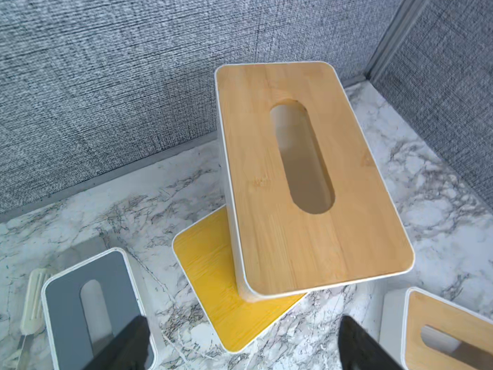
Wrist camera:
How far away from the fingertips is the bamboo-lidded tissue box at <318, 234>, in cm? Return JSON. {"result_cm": 9.5}
